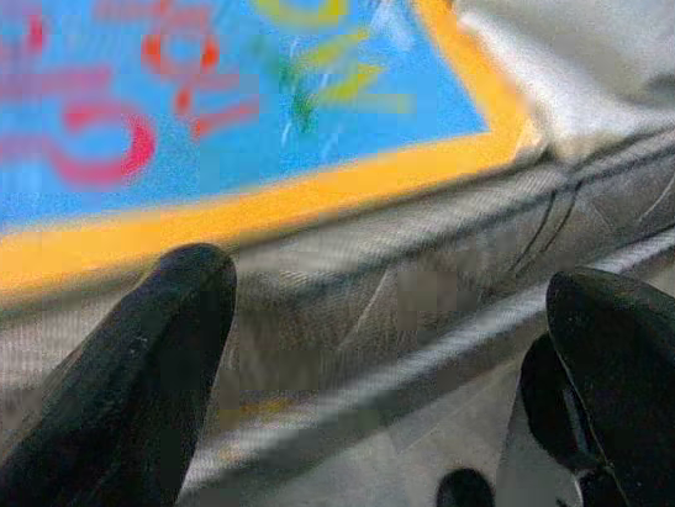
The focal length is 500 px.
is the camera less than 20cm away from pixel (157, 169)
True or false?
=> True
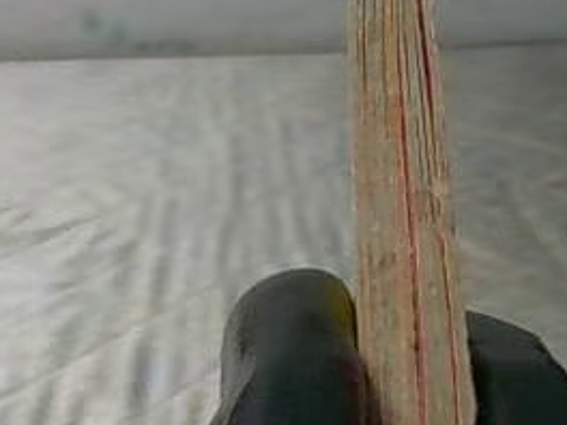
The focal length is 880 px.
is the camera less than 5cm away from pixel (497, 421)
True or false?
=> False
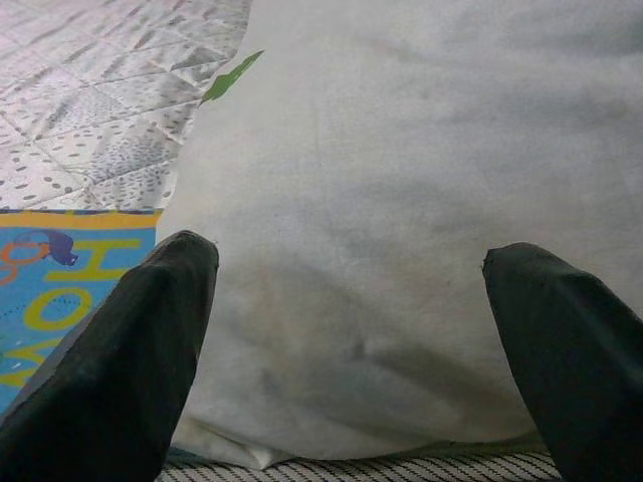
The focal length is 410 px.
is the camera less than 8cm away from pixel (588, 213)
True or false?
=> False
